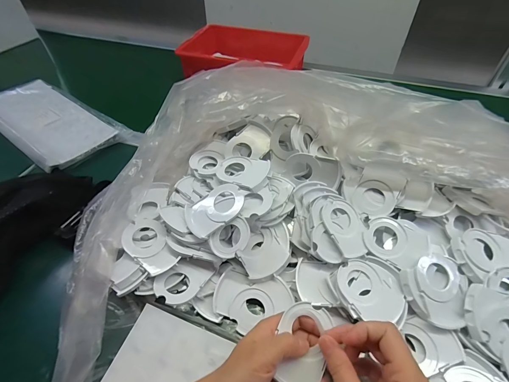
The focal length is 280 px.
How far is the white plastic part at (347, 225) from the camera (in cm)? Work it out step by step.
Endpoints: (328, 202), (360, 256)
Real size ≈ 8.1 cm
Apparent size = √((360 - 328)² + (256 - 202)²) = 63 px
Depth = focal length × real size / apparent size = 280 × 8.1 / 63 = 36.0 cm
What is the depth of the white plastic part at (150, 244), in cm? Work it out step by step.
Endpoints: (136, 220), (163, 272)
Real size ≈ 7.4 cm
Apparent size = √((163 - 136)² + (272 - 220)²) = 59 px
Depth = focal length × real size / apparent size = 280 × 7.4 / 59 = 35.1 cm
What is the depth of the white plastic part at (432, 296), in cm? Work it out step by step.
Endpoints: (437, 253), (437, 327)
Real size ≈ 8.4 cm
Apparent size = 327 - 253 = 74 px
Depth = focal length × real size / apparent size = 280 × 8.4 / 74 = 31.8 cm
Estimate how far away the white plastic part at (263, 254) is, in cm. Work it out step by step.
Endpoints: (237, 258), (287, 228)
Real size ≈ 7.4 cm
Apparent size = √((287 - 237)² + (258 - 228)²) = 58 px
Depth = focal length × real size / apparent size = 280 × 7.4 / 58 = 35.7 cm
